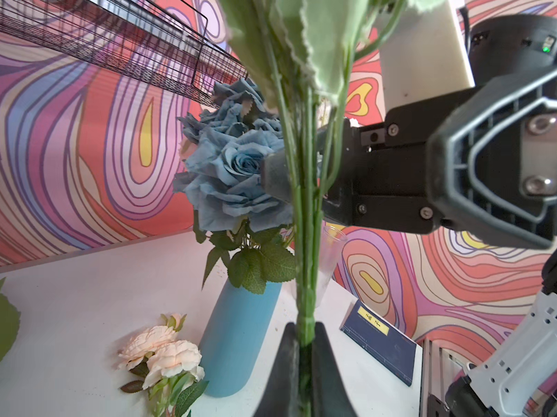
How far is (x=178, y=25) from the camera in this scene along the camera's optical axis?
0.499 meters

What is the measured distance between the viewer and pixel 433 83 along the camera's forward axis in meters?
0.113

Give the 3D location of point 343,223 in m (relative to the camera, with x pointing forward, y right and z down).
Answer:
(0.149, 0.043, 0.009)

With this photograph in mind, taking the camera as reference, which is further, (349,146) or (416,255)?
(416,255)

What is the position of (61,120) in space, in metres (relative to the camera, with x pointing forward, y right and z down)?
(0.452, -0.377, -0.145)

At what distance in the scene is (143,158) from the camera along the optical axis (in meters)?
0.585

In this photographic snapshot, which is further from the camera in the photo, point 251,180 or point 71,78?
point 71,78

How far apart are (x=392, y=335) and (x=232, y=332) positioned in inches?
19.12

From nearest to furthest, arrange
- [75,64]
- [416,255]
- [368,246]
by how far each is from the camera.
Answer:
[75,64] < [416,255] < [368,246]

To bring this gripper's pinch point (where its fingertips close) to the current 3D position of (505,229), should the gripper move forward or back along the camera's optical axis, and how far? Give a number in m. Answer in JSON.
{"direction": "back", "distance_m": 0.019}

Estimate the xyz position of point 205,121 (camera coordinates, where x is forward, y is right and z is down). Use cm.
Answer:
(24.2, -7.1, -8.1)

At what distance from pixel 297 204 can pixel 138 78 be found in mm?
572

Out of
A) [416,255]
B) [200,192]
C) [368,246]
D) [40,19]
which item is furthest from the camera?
[368,246]

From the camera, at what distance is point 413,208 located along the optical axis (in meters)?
0.124

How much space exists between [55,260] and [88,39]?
398 mm

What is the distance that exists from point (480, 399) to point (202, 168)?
1.670 ft

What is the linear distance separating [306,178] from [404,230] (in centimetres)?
9.0

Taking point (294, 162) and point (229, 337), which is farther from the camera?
point (229, 337)

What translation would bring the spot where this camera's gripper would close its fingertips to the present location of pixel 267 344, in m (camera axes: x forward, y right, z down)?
(0.397, -0.029, 0.213)

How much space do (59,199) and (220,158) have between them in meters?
0.495

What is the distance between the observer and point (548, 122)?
7.4 centimetres

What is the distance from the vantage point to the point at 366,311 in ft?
2.174

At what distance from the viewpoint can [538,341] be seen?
0.296 m

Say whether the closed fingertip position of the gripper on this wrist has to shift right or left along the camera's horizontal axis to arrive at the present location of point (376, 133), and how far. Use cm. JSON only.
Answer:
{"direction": "right", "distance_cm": 5.3}

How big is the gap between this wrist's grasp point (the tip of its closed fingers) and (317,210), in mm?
53

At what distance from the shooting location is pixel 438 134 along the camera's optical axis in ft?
0.200

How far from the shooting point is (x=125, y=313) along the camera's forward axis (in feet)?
1.492
